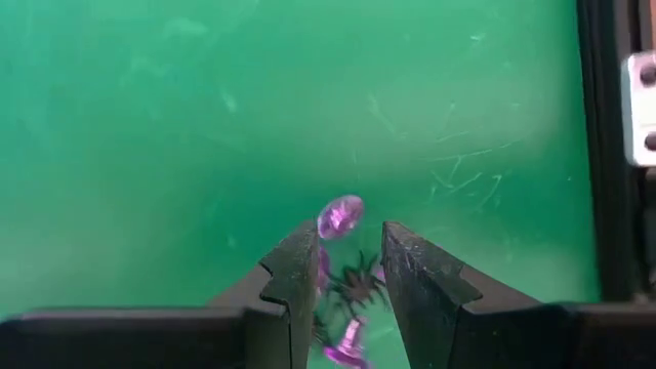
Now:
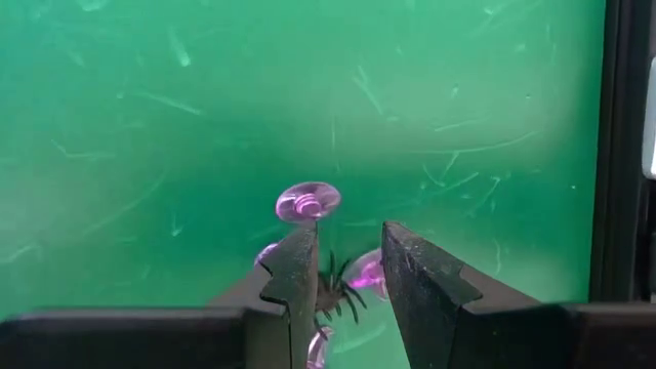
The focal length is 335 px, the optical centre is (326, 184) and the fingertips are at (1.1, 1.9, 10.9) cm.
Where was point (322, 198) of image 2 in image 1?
[351, 206]
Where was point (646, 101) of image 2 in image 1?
[621, 98]
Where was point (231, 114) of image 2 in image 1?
[270, 145]
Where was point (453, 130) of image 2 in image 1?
[455, 139]
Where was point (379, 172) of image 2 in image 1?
[395, 180]
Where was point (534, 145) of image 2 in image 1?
[528, 144]
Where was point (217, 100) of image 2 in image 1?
[259, 136]
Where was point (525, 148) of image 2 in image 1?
[520, 147]
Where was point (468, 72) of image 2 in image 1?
[462, 89]
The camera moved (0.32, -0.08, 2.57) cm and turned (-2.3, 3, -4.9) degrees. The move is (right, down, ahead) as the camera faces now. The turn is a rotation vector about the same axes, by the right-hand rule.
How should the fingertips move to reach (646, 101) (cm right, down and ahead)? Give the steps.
Same point in image 1: (621, 98)
Lens distortion: small
Corrected for the turn = (621, 98) rotated by (2.3, -3, 4.9) degrees = (600, 112)
Shift in x = 600 - 646 = -46 px
Pixels from centre = 600 - 326 = 274 px
Depth = (focal length * move right - pixels from centre * move ahead) / shift = (335 * 0.32 - 274 * 2.57) / (-46) = (107.2 - 704.18) / (-46) = -596.98 / (-46) = 13.0 cm
Right of the camera ~ 12.6 cm
Down from the camera ~ -3.2 cm
From the fingertips = (right, down, depth) - fingertips = (12.6, -3.2, 13.0) - (1.1, 1.9, 10.9) = (11.5, -5.1, 2.1) cm
Between the fingers? no
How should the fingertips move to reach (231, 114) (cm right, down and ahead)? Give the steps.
Same point in image 1: (270, 145)
Lens distortion: small
Corrected for the turn = (270, 145) rotated by (2.3, -3, 4.9) degrees = (256, 125)
Shift in x = 256 - 231 = 25 px
Pixels from centre = 256 - 326 = -70 px
Depth = (focal length * move right - pixels from centre * move ahead) / shift = (335 * 0.32 - (-70) * 2.57) / 25 = (107.2 - (-179.9)) / 25 = 287.1 / 25 = 11.5 cm
Right of the camera = (x - centre x) * depth / focal length = (231 - 326) * 11.5 / 335 = -3.3 cm
Down from the camera = (y - centre y) * depth / focal length = (114 - 184) * 11.5 / 335 = -2.4 cm
From the fingertips = (right, down, depth) - fingertips = (-3.3, -2.4, 11.5) - (1.1, 1.9, 10.9) = (-4.4, -4.3, 0.6) cm
Between the fingers? no
